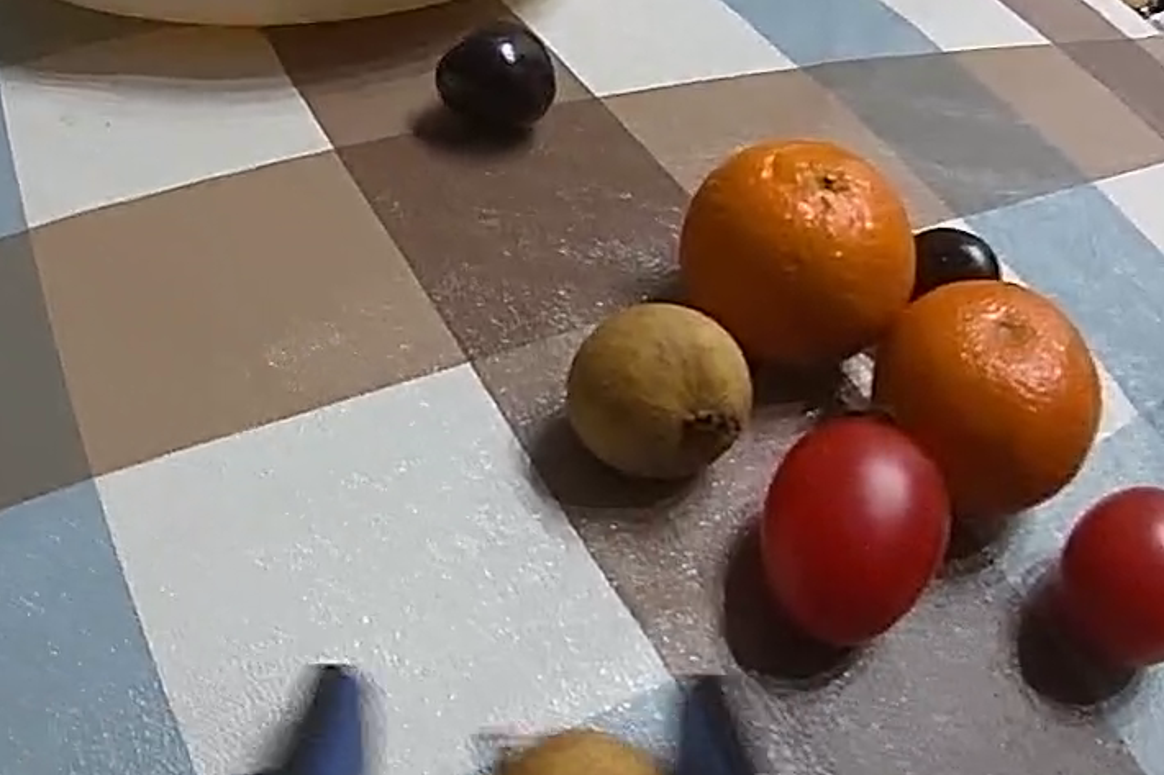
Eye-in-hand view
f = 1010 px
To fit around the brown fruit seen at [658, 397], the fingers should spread 3.1 centimeters.
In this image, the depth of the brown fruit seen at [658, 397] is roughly 16.7 centimeters.
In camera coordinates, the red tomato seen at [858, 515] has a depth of 14.9 centimeters.
